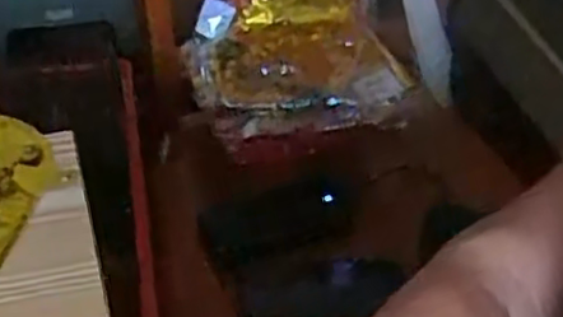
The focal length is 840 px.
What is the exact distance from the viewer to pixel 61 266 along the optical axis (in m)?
0.415

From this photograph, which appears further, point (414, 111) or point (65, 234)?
point (414, 111)

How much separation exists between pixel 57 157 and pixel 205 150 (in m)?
0.440

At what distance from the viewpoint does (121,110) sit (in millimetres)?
965

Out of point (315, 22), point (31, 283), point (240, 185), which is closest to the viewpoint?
point (31, 283)

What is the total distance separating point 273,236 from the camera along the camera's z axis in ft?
3.112

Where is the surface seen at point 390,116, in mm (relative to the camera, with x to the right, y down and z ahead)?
(123, -48, 974)

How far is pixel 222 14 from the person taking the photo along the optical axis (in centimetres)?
106.3

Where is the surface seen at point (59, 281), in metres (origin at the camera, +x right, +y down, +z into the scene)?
(-0.109, 0.061, 0.409)

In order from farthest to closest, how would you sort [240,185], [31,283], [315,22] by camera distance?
1. [315,22]
2. [240,185]
3. [31,283]

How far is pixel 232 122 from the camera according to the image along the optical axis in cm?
92.5

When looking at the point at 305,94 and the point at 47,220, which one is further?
the point at 305,94

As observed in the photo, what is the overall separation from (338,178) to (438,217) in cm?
12.9

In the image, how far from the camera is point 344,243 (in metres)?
0.960

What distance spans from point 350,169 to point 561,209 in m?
0.598

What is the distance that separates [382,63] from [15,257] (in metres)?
0.696

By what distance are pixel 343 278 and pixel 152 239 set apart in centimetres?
22.1

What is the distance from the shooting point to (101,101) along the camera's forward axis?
94.2 cm

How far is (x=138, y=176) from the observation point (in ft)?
3.059

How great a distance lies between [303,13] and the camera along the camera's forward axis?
1077mm

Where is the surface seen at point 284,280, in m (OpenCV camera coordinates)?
(0.004, 0.138, 0.951)

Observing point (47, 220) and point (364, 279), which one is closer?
point (47, 220)

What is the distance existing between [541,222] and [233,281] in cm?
62.3
